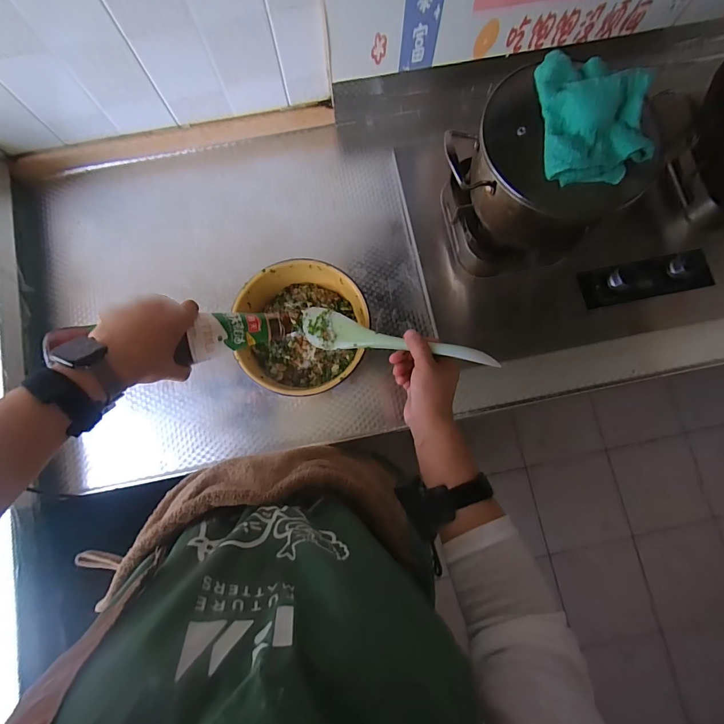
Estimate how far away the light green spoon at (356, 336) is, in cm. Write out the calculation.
Edge pixels: (302, 314), (499, 368)
Real size parallel to the image plane ≈ 27.0 cm
Size in pixels = √((499 - 302)² + (368 - 314)²) = 204 px
Focal length ≈ 380 px
Distance = focal length · real size / size in pixels = 380 · 27.0 / 204 = 50.3 cm
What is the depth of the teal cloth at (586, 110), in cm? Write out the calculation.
Edge pixels: (561, 50), (561, 187)
Real size parallel to the image plane ≈ 15.8 cm
Size in pixels = 187 - 50 = 137 px
Distance = focal length · real size / size in pixels = 380 · 15.8 / 137 = 43.8 cm
